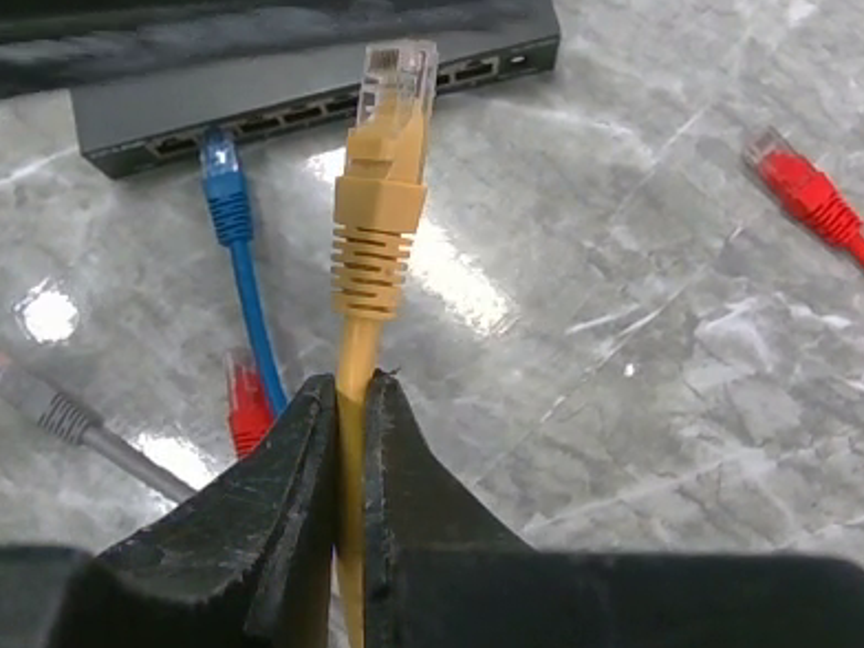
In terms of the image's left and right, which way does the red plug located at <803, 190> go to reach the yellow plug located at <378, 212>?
Left.
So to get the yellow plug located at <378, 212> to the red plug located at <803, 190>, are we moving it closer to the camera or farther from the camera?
Farther.
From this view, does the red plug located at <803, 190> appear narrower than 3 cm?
Yes.
